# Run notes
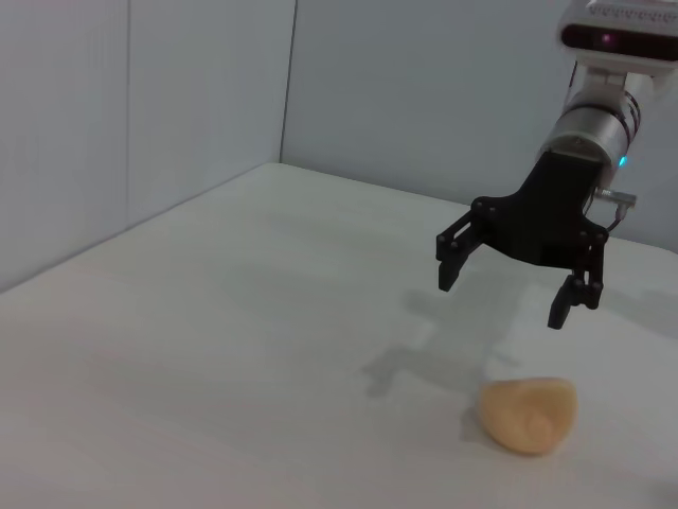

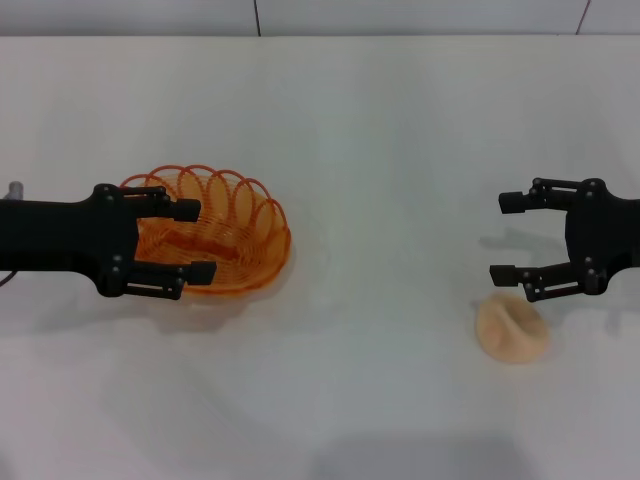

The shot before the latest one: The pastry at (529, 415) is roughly 6.5 cm across.
